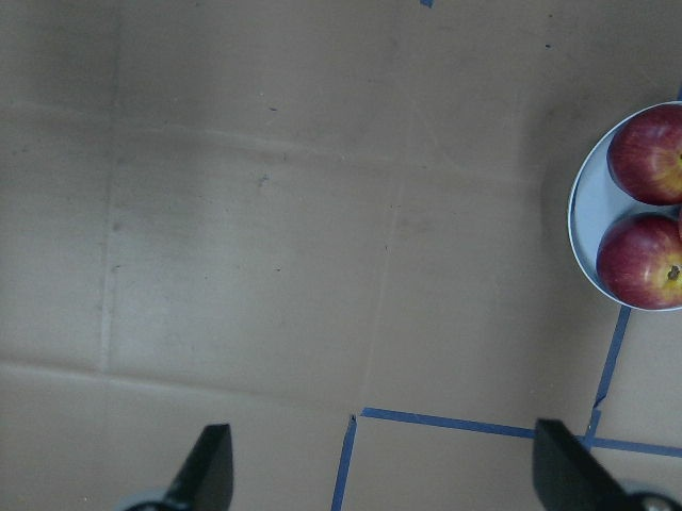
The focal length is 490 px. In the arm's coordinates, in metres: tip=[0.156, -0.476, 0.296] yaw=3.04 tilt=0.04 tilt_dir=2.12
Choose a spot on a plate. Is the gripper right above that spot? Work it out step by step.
Plate: at (586, 212)
Spot straight below the gripper: (351, 276)
Gap right in the image ≈ 0.212 m
Gap up in the image ≈ 0.054 m
Image right, in the arm's axes = (cos(yaw), sin(yaw)) = (cos(3.04), sin(3.04)) = (-0.995, 0.101)
Image up, in the arm's axes = (-sin(yaw), cos(yaw)) = (-0.101, -0.995)
Move = gap right × image right + gap up × image up = 0.212 × (-0.995, 0.101) + 0.054 × (-0.101, -0.995) = (-0.216, -0.032) m
Target = tip + move = (0.156, -0.476) + (-0.216, -0.032) = (-0.060, -0.508) m
Length of the move = √((-0.216)² + (-0.032)²) = 0.218 m
Lined up (within 0.02 m)? 0.218 ≥ 0.02, so no
